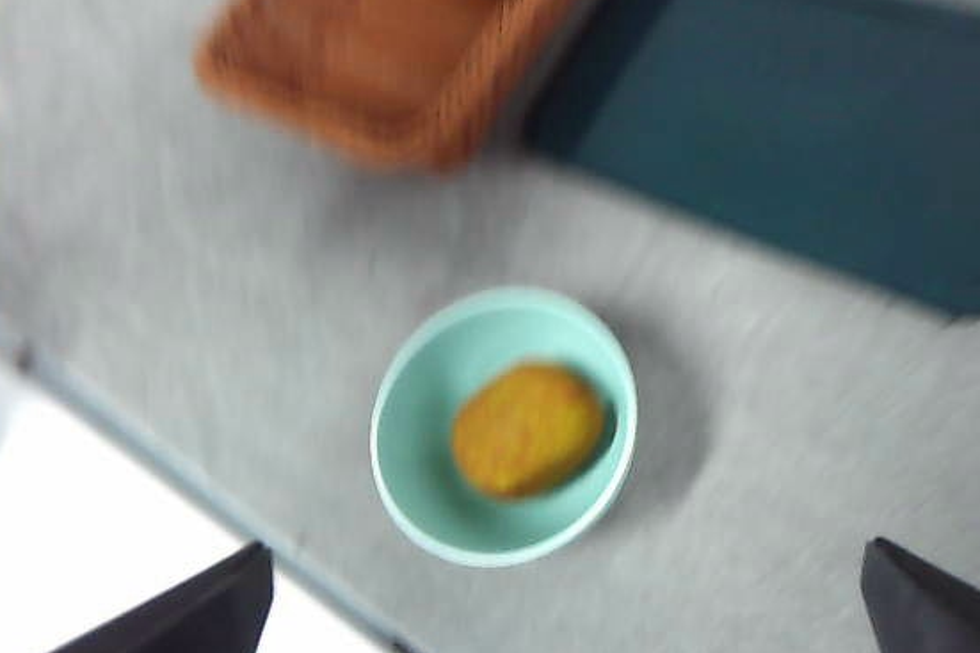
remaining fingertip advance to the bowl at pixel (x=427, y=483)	22.6 centimeters
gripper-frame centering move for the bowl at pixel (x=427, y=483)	left: 6.6 centimeters, down: 11.1 centimeters
